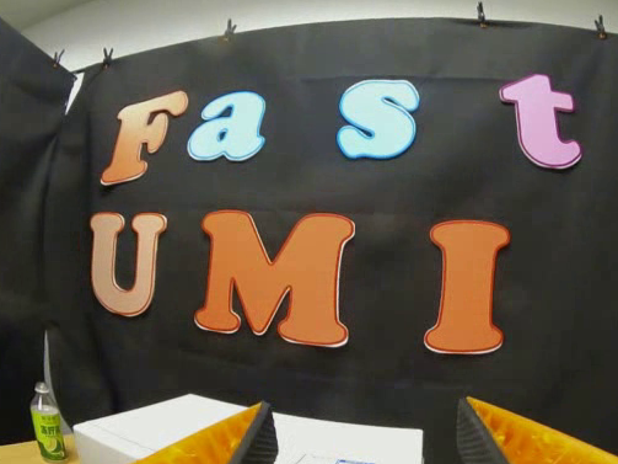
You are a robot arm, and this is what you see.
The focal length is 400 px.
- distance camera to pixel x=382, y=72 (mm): 886
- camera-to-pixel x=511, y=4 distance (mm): 1467
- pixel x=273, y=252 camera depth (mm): 838
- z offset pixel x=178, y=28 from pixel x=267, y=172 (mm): 836
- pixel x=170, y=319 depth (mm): 882
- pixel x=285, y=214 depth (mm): 849
